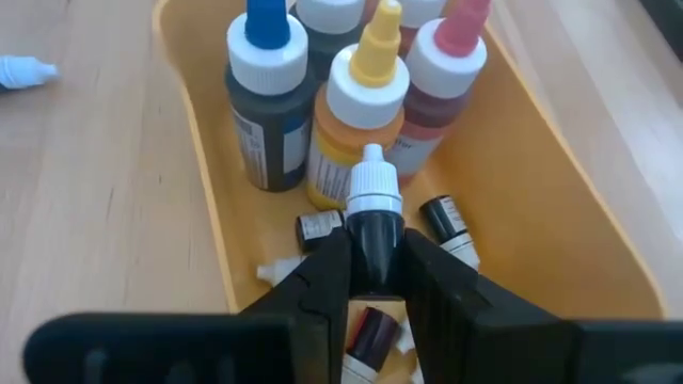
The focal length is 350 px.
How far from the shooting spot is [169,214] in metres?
0.177

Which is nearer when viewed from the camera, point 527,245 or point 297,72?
point 297,72

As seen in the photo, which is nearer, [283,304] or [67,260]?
[283,304]

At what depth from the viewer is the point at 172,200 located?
0.180 m

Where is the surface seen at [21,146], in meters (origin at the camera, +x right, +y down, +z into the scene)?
(-0.169, -0.024, 0.180)

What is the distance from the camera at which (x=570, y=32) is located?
0.945 feet

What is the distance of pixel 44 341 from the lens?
34 mm

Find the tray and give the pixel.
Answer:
(237, 226)

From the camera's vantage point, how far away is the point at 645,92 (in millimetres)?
271

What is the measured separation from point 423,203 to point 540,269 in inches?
2.70

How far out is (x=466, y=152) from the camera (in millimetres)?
184

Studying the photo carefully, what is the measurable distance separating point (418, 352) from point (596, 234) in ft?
0.314

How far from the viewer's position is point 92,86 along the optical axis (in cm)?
20.1

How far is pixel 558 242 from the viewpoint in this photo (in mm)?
146

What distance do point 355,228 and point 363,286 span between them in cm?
1.6

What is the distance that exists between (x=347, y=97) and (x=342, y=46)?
0.126 feet

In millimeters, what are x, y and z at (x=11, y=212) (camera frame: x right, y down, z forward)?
(-161, 10, 166)

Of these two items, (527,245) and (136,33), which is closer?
(527,245)

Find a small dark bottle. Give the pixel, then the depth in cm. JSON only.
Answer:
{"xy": [372, 218], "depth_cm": 9.5}
